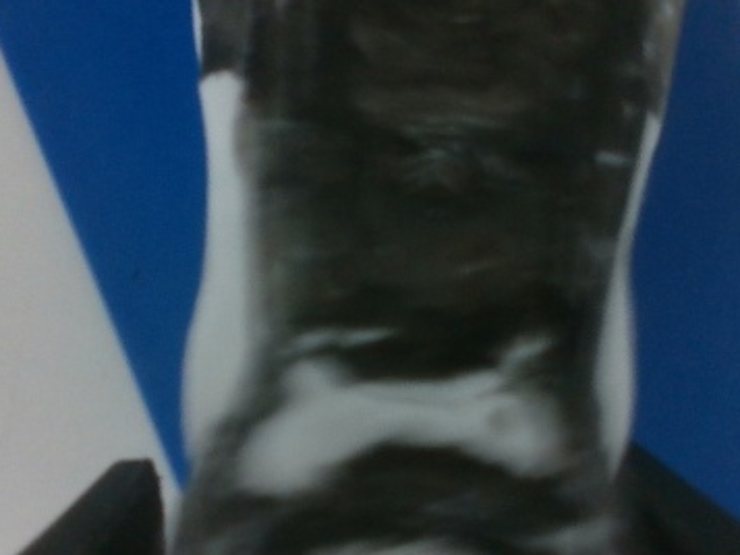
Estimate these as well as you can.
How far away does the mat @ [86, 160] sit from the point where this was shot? 14.0 centimetres.
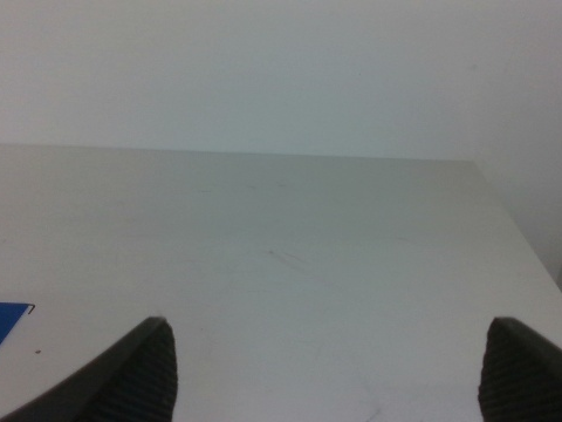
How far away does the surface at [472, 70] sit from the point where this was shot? 59.6 centimetres.
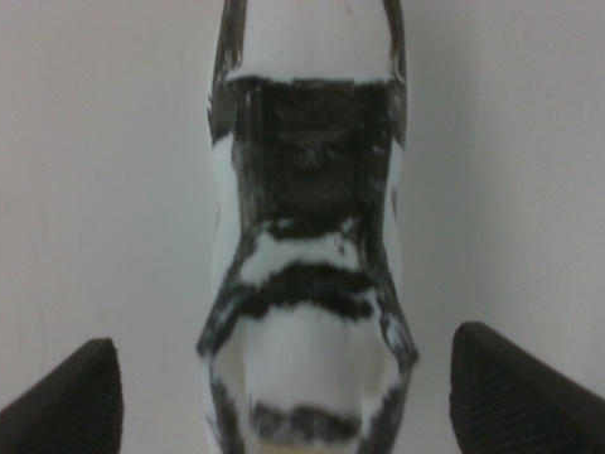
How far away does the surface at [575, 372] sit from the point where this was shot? 19.6 centimetres.
